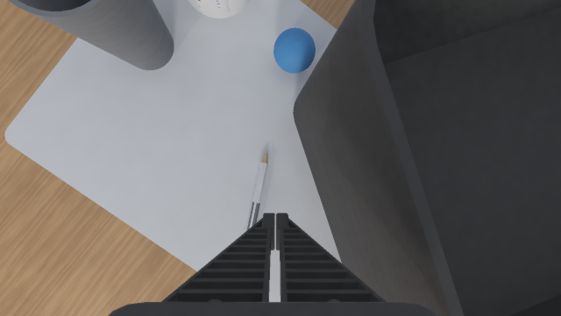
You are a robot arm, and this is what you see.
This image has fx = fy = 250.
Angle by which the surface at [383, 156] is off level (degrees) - 90 degrees
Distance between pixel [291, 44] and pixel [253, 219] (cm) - 17 cm
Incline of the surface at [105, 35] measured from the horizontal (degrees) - 85 degrees
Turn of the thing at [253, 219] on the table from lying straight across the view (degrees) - 78 degrees
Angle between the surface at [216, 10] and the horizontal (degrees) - 85 degrees
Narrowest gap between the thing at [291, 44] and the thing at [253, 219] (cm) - 8 cm
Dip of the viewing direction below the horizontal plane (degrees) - 86 degrees
